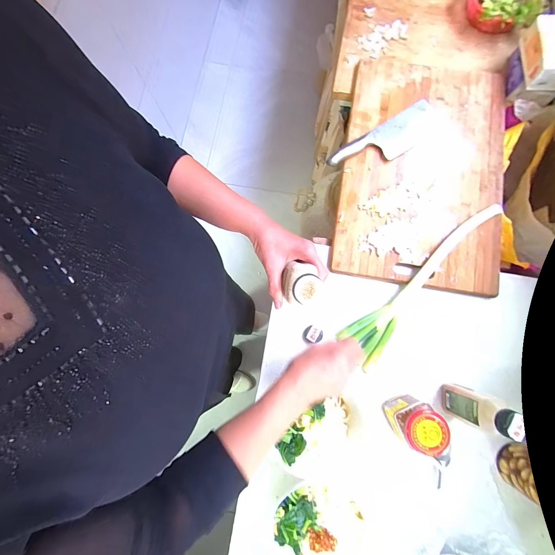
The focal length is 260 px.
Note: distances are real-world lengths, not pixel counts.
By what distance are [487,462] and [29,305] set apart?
27.53 inches

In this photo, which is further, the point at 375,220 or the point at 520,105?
the point at 520,105

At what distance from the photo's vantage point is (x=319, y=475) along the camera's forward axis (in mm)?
456

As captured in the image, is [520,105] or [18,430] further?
[520,105]

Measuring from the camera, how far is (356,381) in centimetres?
54.2

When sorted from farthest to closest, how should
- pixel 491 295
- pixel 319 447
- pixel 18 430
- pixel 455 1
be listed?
pixel 455 1 → pixel 491 295 → pixel 319 447 → pixel 18 430

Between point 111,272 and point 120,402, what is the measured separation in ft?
0.31

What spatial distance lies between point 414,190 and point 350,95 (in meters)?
0.32

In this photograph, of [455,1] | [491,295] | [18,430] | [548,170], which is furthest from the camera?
[455,1]

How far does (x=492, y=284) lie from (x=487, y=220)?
0.15 metres

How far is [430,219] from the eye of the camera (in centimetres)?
60.4

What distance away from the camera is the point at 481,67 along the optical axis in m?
0.70

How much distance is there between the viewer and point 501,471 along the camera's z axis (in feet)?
1.71

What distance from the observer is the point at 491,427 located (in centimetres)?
44.3

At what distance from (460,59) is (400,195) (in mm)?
465

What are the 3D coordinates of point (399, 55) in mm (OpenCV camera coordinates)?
(338, -616, 734)

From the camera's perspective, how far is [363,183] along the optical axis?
62.0 cm

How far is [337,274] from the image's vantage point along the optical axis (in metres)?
0.59

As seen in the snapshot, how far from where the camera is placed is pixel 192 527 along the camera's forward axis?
28.8 centimetres

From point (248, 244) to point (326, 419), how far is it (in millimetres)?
1046

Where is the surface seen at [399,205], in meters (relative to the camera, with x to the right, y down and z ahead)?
(0.282, -0.166, 0.610)

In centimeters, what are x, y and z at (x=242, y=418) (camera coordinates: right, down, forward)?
(-4.6, 18.5, 34.7)

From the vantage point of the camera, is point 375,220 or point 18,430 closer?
point 18,430
